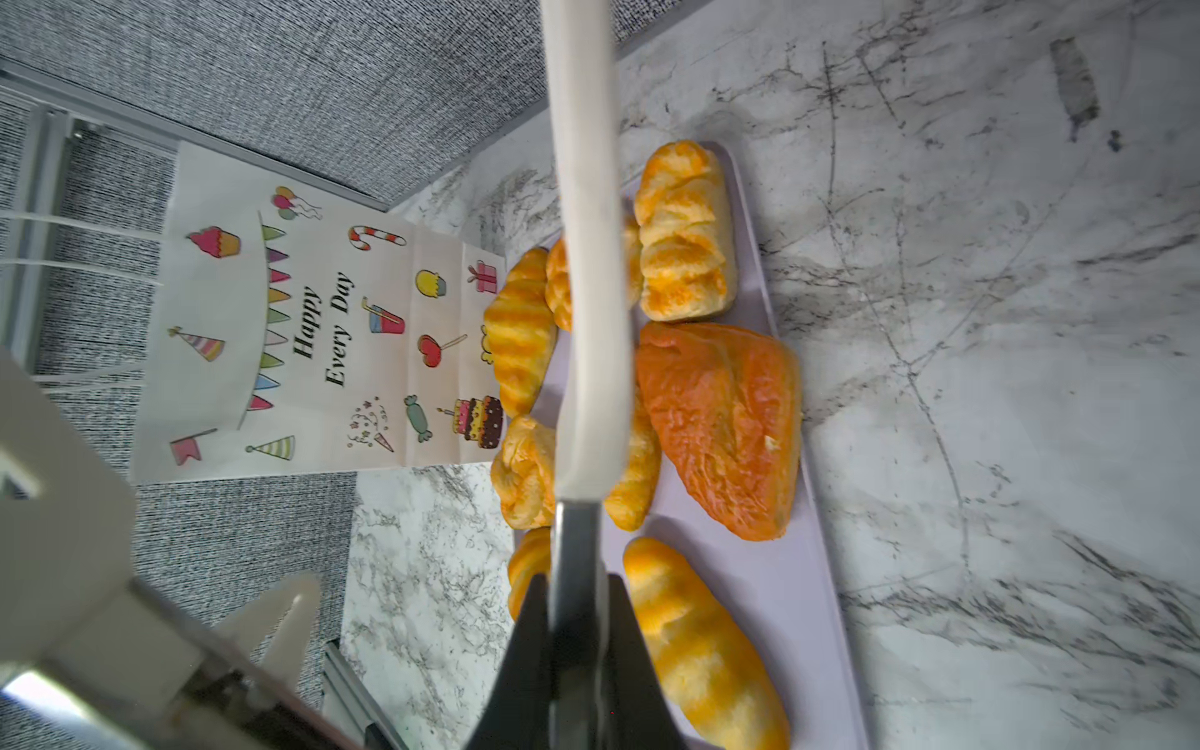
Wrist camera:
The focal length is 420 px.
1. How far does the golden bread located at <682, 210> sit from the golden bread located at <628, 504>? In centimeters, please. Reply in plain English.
A string stretched from the golden bread located at <628, 504> to the golden bread located at <682, 210> would measure 18.8 centimeters.
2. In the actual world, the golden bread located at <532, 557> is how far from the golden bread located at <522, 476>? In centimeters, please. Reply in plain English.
A string stretched from the golden bread located at <532, 557> to the golden bread located at <522, 476> would measure 6.0 centimeters.
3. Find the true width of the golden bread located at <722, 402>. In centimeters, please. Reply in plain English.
The golden bread located at <722, 402> is approximately 8.0 centimeters in width.
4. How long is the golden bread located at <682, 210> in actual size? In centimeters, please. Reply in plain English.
Lengthwise, the golden bread located at <682, 210> comes in at around 10.7 centimeters.
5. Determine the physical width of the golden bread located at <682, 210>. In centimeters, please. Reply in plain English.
Side to side, the width of the golden bread located at <682, 210> is about 5.9 centimeters.
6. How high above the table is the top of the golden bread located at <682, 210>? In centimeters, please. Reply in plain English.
Measured up from the table, the highest point of the golden bread located at <682, 210> is at 5.1 centimeters.
